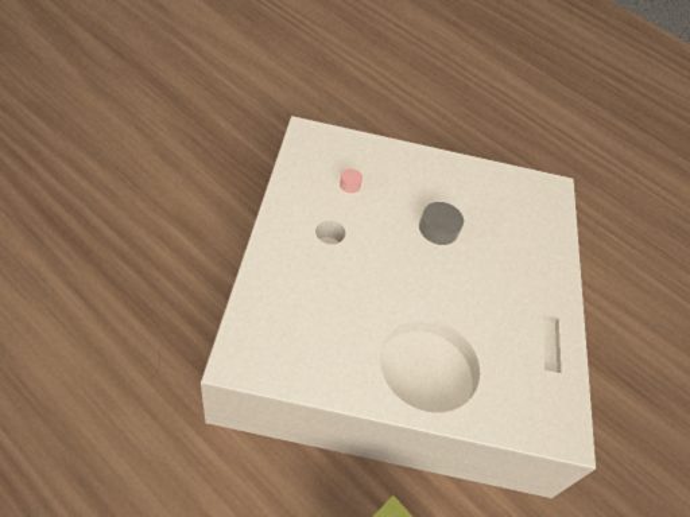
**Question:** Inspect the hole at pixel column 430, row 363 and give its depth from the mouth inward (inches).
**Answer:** 0.5

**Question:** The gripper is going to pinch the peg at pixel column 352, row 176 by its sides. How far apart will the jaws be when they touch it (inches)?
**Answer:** 0.5

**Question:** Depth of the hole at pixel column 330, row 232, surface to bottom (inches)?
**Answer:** 0.6

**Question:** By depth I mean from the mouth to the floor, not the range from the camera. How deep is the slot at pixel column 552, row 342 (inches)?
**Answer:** 0.2

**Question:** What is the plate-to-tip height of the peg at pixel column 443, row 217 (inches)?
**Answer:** 0.4

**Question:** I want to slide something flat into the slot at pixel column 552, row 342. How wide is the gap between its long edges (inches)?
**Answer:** 0.3

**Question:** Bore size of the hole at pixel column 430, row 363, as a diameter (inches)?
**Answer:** 1.9

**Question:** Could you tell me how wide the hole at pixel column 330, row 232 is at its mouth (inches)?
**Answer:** 0.6

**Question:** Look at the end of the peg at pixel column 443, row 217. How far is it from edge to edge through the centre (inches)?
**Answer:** 0.9

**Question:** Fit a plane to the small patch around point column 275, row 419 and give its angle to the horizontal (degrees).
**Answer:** 90

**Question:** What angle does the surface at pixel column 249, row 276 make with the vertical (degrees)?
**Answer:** 90

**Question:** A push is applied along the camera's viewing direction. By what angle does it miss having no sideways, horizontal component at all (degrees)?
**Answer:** 37

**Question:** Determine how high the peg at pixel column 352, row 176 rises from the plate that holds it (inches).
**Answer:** 0.3

